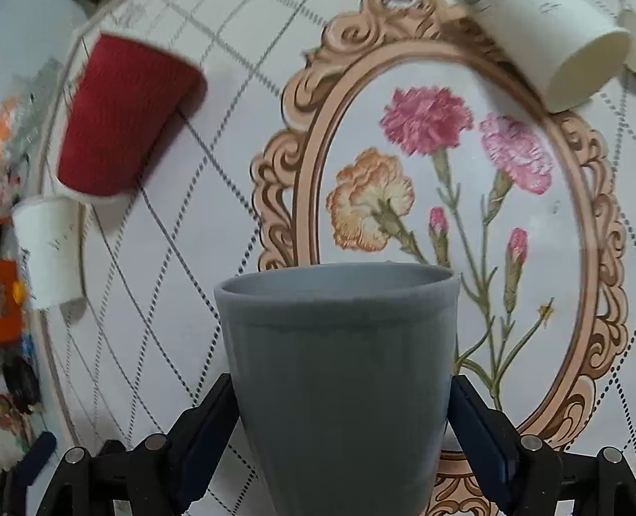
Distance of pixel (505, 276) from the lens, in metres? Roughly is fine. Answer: around 0.14 metres
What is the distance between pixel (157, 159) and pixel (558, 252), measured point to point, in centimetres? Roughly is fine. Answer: around 26 centimetres
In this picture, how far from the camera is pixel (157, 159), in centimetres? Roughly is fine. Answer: around 20 centimetres
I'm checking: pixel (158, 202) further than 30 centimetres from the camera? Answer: no
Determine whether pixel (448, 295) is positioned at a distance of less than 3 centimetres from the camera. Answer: no
